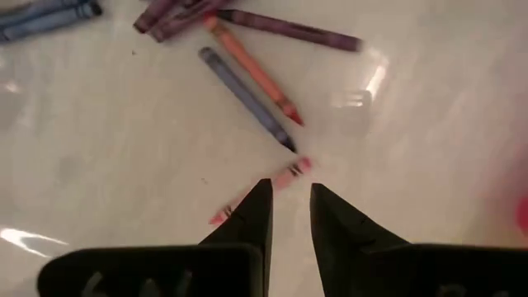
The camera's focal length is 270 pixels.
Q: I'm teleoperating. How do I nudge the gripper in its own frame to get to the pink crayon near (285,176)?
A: Right: 0.2 inches, then down: 1.7 inches, then forward: 4.1 inches.
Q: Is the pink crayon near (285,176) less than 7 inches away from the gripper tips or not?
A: Yes.
